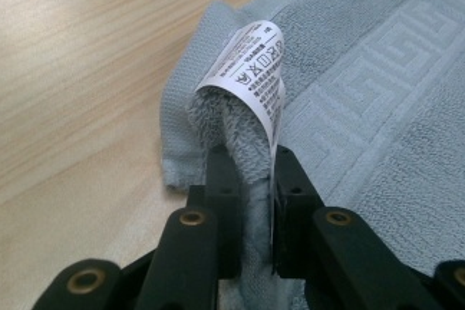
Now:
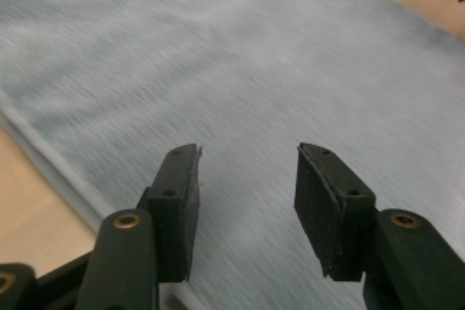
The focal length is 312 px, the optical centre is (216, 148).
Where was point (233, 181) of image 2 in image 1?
hidden
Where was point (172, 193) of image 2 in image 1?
on the gripper
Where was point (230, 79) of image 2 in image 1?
hidden
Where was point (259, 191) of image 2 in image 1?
hidden
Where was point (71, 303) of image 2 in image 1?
on the gripper
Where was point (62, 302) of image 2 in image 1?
on the gripper
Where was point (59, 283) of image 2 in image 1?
on the gripper
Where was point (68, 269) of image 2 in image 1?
on the gripper
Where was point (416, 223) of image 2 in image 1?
on the gripper
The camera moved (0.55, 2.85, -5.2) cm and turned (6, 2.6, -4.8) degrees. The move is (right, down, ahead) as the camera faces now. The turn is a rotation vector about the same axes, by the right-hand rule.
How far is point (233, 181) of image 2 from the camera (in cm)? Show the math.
Same point in image 1: hidden, so can't triangulate
Depth ≈ 15.9 cm
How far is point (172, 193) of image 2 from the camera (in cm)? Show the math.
Same point in image 1: it moves with the camera, so can't triangulate
Depth ≈ 7.6 cm
